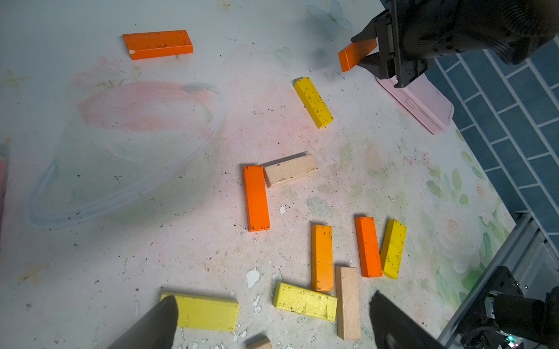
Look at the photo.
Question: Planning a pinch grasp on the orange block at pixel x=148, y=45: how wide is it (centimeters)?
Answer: approximately 3.4 centimeters

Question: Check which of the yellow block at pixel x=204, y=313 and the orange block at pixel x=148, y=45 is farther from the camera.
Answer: the orange block

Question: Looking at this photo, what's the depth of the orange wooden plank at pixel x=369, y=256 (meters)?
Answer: approximately 0.312 meters

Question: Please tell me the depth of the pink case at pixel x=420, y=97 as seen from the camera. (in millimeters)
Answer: approximately 423 millimeters

